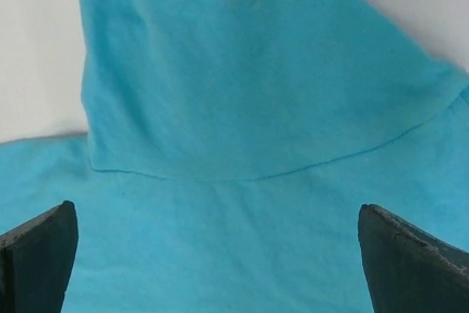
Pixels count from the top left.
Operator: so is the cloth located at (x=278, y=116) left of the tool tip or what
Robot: no
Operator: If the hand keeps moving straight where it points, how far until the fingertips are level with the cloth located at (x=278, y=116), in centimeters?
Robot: roughly 8.1 centimeters
